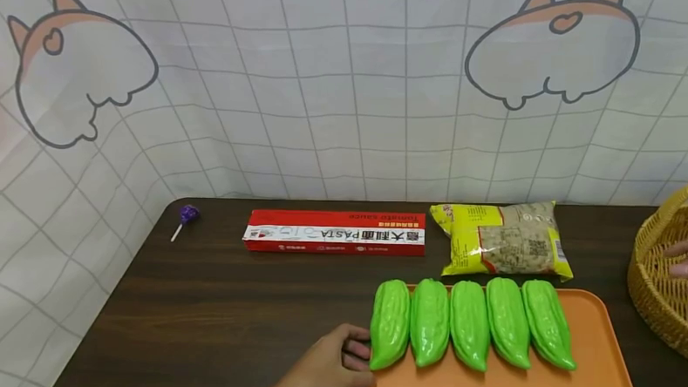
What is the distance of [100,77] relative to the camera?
0.600 meters

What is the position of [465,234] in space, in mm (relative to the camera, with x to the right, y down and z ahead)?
(178, 67, 621)

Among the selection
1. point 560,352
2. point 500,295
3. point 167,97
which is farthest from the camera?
point 167,97

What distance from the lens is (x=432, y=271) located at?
2.292 ft

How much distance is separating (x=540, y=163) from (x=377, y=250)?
0.964 feet

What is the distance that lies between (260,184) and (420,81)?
364 millimetres

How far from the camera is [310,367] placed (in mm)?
478

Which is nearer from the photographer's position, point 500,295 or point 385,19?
point 385,19

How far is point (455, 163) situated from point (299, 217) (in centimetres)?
26.6

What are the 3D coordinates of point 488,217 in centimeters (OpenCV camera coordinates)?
(21.8, 4.1, 63.1)

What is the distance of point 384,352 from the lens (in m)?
0.520

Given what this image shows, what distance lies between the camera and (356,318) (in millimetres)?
635

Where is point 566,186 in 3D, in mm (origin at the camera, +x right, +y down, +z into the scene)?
(370, -13, 680)

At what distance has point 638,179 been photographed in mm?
628

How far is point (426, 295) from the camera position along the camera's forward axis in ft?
1.849

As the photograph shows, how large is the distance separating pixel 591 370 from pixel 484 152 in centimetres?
34.1

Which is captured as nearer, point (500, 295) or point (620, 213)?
point (500, 295)

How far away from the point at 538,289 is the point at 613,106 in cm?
29.4

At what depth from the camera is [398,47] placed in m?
0.511

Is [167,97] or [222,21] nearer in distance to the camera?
[222,21]

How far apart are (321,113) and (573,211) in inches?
19.88

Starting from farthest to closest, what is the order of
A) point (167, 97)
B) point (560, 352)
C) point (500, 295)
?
point (167, 97) > point (500, 295) > point (560, 352)

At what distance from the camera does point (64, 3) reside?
0.527 meters
